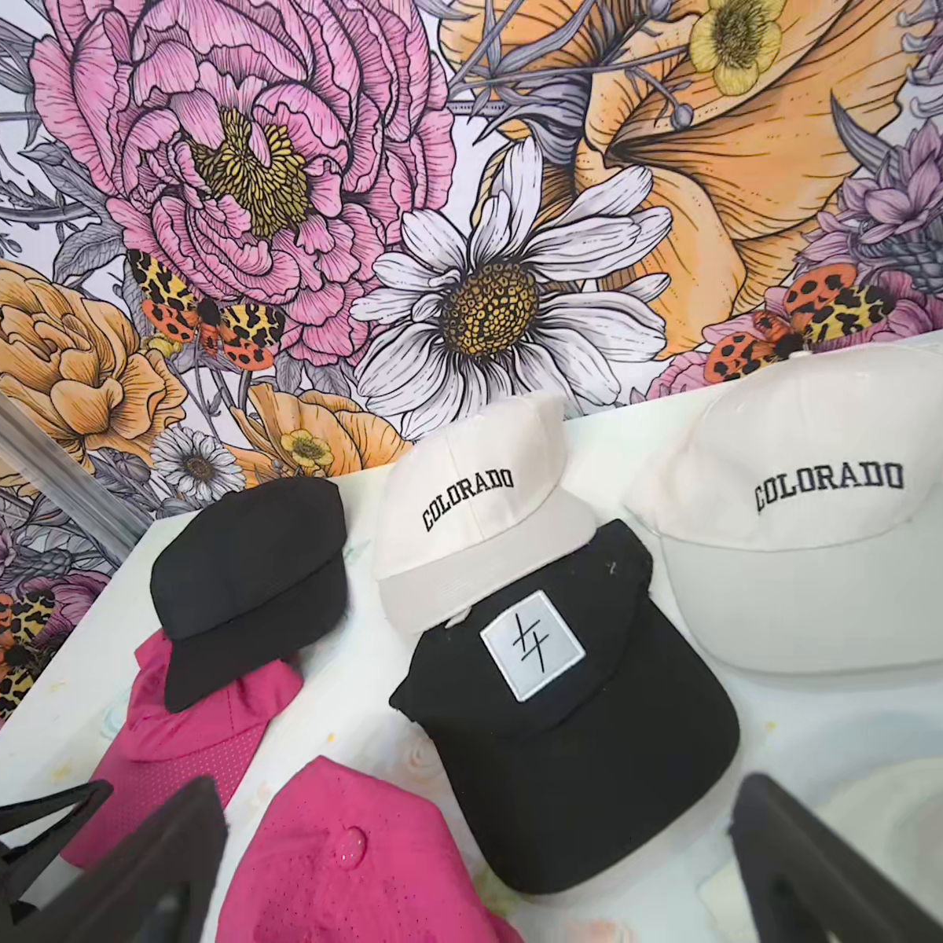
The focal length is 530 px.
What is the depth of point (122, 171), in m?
0.45
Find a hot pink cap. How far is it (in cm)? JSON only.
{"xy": [205, 741], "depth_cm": 41.4}
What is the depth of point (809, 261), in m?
0.44
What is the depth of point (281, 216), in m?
0.47
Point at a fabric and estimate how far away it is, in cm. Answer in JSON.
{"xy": [478, 519], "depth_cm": 42.6}
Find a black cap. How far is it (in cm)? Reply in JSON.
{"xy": [577, 768], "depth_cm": 29.1}
